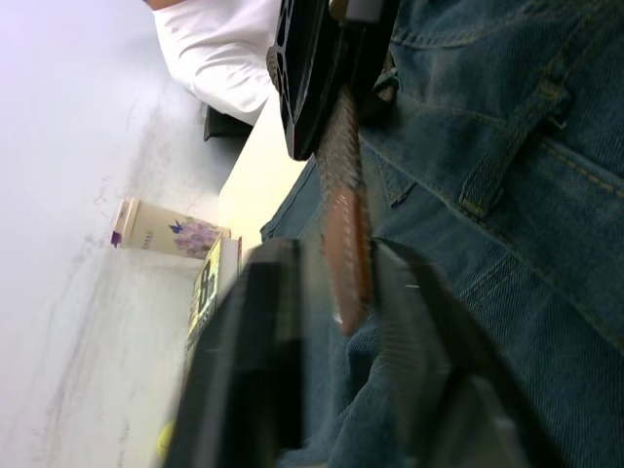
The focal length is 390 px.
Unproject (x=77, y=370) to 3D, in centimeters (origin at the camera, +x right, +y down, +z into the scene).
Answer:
(-33.1, 19.7, 55.1)

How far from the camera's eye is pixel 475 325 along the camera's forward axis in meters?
0.07

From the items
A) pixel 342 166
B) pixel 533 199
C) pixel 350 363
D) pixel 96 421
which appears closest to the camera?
pixel 342 166

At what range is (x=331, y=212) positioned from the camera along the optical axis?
0.350 ft

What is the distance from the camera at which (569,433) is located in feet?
0.39

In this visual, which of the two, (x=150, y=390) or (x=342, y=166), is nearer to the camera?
(x=342, y=166)

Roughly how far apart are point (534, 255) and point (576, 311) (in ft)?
0.08

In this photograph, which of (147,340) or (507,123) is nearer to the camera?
(507,123)

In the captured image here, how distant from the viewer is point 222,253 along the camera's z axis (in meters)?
0.57

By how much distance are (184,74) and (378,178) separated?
2.394 feet

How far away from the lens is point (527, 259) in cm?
14.7

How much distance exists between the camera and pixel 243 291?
0.07 m

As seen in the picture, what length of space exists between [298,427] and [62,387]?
60.2 cm

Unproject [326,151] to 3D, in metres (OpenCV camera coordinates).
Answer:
(0.006, -0.028, 0.129)

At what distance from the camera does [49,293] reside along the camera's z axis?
0.57 meters

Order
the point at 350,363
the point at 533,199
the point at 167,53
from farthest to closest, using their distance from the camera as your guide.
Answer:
1. the point at 167,53
2. the point at 350,363
3. the point at 533,199

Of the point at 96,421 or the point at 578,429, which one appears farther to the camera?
the point at 96,421

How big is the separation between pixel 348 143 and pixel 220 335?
69 millimetres

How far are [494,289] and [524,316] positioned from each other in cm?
1.8

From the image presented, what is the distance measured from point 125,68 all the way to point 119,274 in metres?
0.48

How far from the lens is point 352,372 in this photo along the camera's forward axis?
22.1 centimetres

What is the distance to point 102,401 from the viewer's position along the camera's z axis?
55.8 centimetres

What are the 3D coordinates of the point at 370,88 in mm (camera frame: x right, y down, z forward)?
(22, -50, 130)
